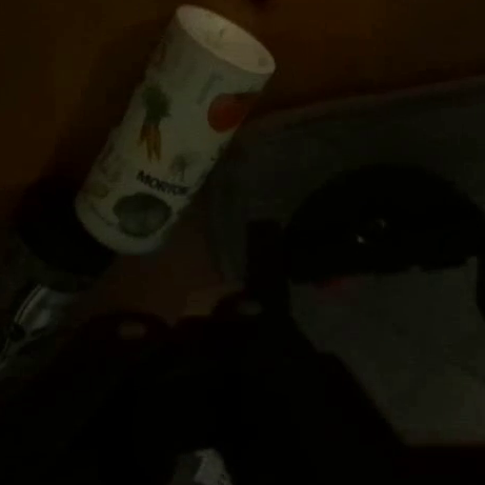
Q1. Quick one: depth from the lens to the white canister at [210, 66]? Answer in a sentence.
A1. Seen from the camera, the white canister at [210, 66] lies at a depth of 26.2 cm.

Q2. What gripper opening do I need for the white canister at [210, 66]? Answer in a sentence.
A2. Measured across, the white canister at [210, 66] comes to 3.7 cm.

